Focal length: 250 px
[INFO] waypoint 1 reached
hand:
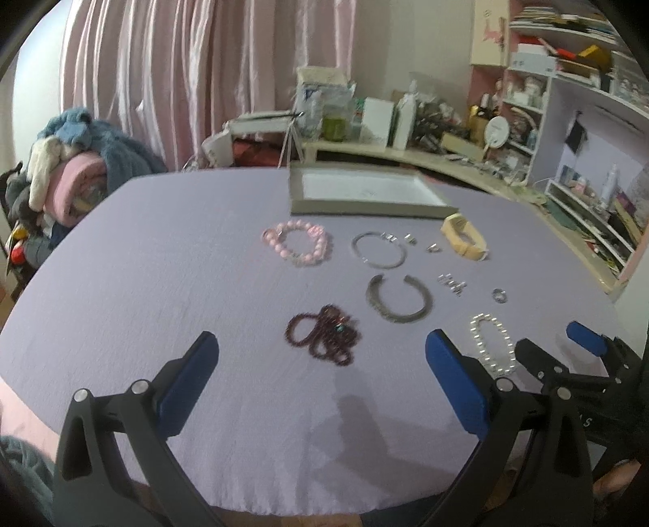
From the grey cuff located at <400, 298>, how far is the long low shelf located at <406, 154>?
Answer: A straight line from the grey cuff located at <400, 298> to the long low shelf located at <406, 154> would be 78.6 centimeters long.
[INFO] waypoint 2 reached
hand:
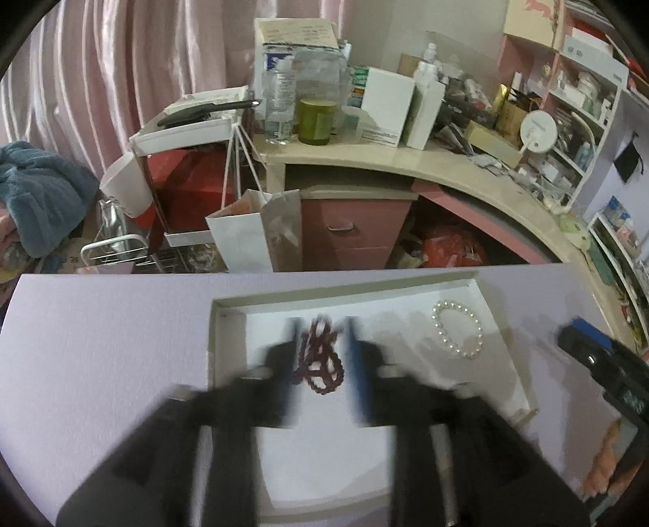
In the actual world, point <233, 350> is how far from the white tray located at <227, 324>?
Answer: The direct distance between point <233, 350> and the white tray located at <227, 324> works out to 2.5 centimeters.
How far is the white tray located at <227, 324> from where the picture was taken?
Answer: The white tray located at <227, 324> appears at a camera distance of 21.0 centimeters.
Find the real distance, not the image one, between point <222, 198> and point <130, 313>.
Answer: Point <130, 313> lies at a distance from point <222, 198> of about 32.3 centimeters.
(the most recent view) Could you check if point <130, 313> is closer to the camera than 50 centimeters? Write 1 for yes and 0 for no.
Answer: 1
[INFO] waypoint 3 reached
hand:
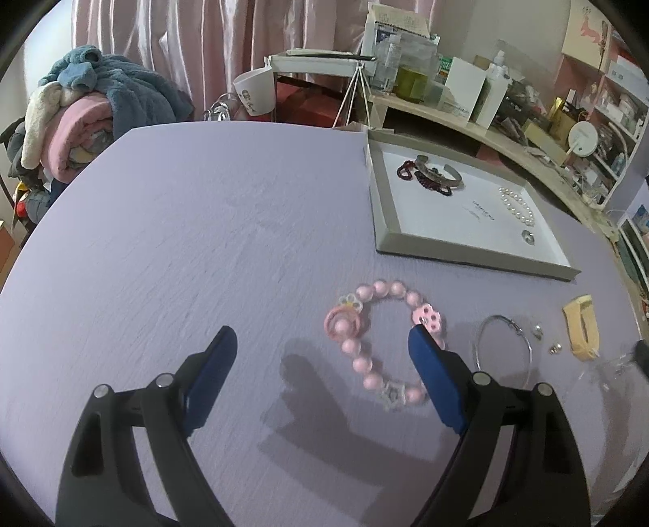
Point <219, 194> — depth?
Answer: Point <219, 194> lies at roughly 22.2 centimeters from the camera.
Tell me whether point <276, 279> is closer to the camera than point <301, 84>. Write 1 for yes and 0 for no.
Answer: 1
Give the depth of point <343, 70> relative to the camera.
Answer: Relative to the camera, point <343, 70> sits at a depth of 44.0 centimeters.
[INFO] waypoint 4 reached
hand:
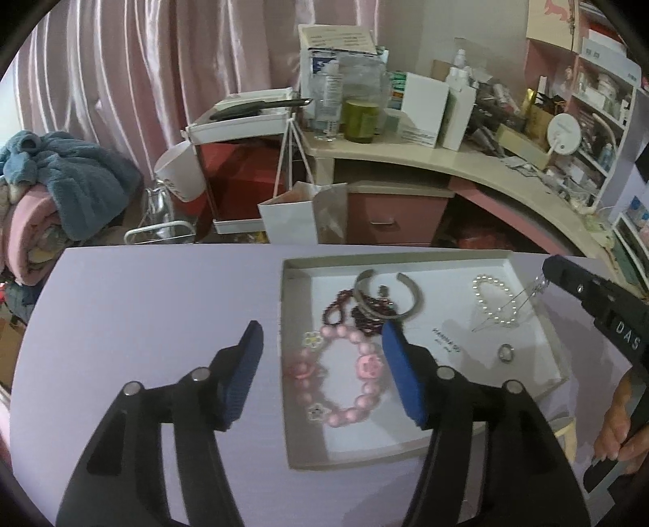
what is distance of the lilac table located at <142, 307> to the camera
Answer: From the lens, the lilac table located at <142, 307> is about 22.3 centimeters away.
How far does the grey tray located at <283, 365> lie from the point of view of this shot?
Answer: The picture puts the grey tray located at <283, 365> at a depth of 17.8 centimeters.
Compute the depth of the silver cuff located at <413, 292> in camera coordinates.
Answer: From the viewpoint of this photo, the silver cuff located at <413, 292> is 24.6 centimeters away.
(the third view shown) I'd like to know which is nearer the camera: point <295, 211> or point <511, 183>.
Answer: Between point <511, 183> and point <295, 211>, the nearer to the camera turns out to be point <295, 211>.
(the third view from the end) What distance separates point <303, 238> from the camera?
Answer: In camera coordinates, point <303, 238> has a depth of 64.6 centimeters.
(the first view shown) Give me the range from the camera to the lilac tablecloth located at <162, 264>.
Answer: Looking through the camera, the lilac tablecloth located at <162, 264> is about 25.8 centimeters away.
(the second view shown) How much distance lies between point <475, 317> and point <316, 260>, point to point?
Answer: Going straight from point <475, 317> to point <316, 260> covers 52.3 centimeters.
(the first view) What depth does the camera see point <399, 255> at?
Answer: From where the picture was taken, point <399, 255> is about 30.6 centimeters away.
